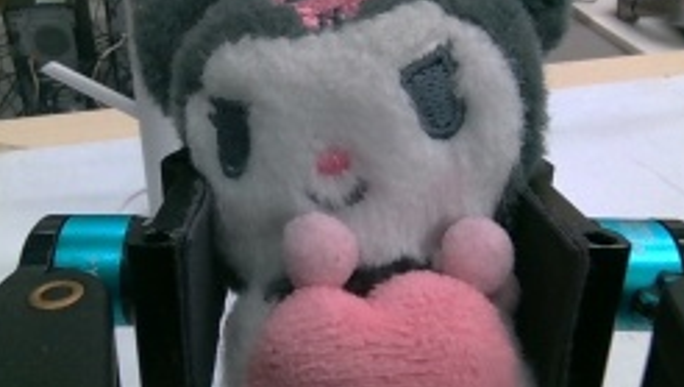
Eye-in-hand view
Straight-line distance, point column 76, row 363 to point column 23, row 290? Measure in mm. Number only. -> 17
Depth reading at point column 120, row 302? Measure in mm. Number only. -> 77
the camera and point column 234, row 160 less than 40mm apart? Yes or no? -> No.
